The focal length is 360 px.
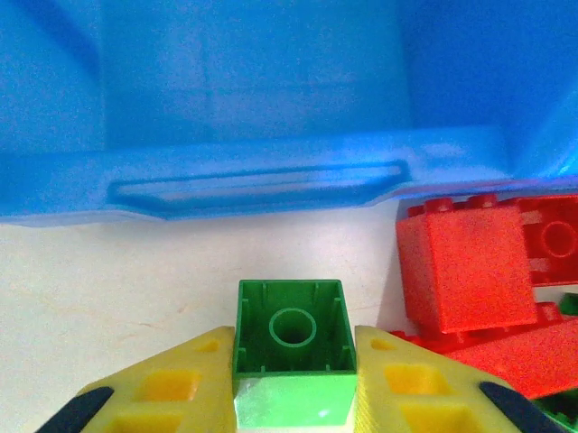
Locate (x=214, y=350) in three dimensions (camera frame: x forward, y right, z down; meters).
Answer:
(0.080, -0.017, 0.030)

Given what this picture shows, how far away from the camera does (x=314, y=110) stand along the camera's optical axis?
0.480 ft

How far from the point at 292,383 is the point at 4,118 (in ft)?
0.310

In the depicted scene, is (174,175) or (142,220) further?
(142,220)

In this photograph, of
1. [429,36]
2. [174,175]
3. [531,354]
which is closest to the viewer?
[174,175]

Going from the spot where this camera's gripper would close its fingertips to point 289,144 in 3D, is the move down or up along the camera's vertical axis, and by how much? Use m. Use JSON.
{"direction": "up", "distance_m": 0.052}

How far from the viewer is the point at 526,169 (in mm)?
89

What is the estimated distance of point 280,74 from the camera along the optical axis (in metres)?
0.147

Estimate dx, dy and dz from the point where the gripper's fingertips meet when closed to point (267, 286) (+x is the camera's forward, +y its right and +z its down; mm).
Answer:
(9, -8, -15)

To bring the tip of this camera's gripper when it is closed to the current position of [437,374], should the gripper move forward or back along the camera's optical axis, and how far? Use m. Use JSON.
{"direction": "back", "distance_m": 0.026}

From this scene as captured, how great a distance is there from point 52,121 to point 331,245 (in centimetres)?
10.4

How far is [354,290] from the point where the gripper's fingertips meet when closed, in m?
0.053

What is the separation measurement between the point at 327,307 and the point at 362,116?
0.083 metres

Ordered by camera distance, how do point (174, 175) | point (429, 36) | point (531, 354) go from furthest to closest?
1. point (429, 36)
2. point (531, 354)
3. point (174, 175)

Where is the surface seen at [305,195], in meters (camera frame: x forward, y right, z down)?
(0.109, 0.005, -0.006)

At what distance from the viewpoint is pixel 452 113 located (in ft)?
0.400

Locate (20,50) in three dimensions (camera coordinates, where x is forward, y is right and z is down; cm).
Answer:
(9.5, -7.3, -4.5)

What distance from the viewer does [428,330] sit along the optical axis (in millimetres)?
120

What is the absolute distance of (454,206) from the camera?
0.119 metres

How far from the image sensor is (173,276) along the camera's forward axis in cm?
13.8

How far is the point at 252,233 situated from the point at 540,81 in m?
0.102

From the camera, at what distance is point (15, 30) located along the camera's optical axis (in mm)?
94

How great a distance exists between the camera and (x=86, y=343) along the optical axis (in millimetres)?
134

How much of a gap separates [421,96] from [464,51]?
0.030 metres

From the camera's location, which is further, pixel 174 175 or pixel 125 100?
pixel 125 100

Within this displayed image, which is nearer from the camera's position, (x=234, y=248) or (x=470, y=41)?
(x=470, y=41)

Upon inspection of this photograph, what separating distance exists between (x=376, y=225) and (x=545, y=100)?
7.3cm
